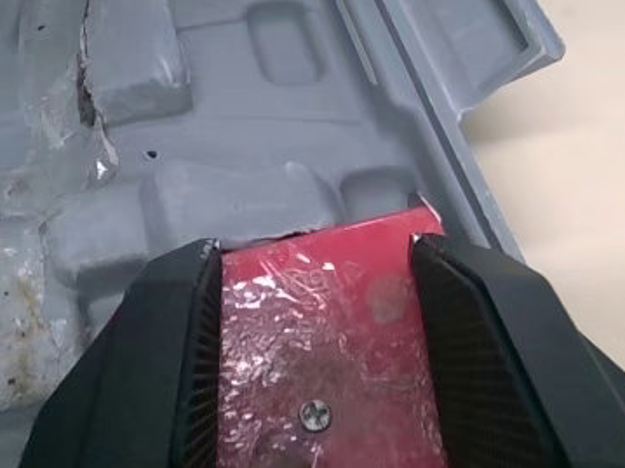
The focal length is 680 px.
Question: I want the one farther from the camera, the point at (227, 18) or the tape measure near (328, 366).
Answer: point at (227, 18)

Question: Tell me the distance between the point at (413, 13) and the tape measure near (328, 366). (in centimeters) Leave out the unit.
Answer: 8.6

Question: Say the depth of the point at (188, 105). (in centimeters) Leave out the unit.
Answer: 14.0

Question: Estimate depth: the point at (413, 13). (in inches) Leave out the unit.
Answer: 5.8

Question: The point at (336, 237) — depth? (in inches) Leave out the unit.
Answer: 4.2

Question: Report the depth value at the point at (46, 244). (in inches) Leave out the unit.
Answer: 4.8

